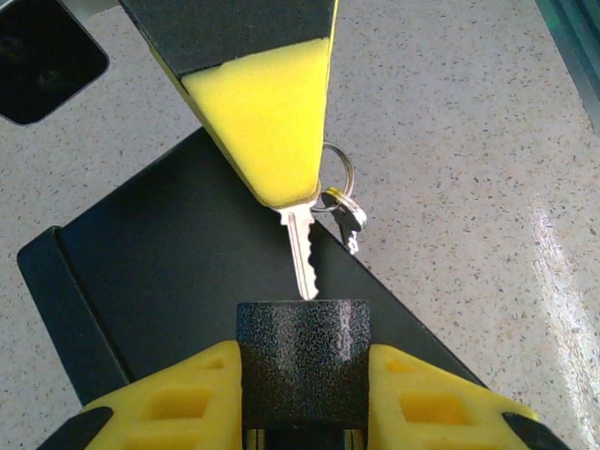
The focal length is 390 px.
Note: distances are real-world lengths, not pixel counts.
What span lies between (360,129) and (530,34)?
0.602 ft

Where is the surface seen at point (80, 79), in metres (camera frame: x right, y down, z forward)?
(-0.082, -0.054, 0.143)

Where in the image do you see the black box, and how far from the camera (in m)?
(150, 279), 0.121 m

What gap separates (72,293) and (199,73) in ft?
0.27

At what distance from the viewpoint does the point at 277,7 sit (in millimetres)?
87

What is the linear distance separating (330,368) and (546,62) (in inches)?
14.72

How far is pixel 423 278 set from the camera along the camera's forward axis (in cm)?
28.0

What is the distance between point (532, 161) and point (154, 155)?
33.4 cm

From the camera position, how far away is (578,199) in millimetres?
283

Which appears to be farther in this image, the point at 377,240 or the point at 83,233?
the point at 377,240

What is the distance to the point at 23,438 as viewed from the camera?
28.4 centimetres

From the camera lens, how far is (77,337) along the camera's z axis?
0.387 ft

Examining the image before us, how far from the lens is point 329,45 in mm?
89

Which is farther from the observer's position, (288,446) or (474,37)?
(474,37)

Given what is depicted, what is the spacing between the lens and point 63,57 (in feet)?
0.44

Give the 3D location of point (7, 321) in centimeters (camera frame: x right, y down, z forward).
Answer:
(-25.2, 8.3, 33.0)

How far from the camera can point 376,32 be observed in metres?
0.39

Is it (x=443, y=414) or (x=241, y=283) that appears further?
(x=241, y=283)
